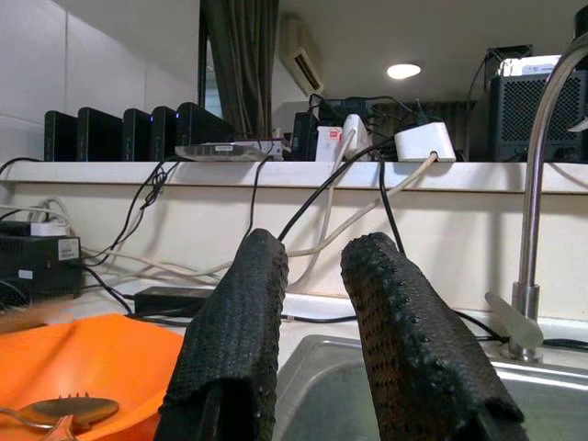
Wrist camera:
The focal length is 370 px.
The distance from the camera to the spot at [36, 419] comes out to 258 millimeters.
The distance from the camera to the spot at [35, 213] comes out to 692 millimeters.
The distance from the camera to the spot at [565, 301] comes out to 480 millimeters.
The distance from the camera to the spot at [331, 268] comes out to 564 millimeters.
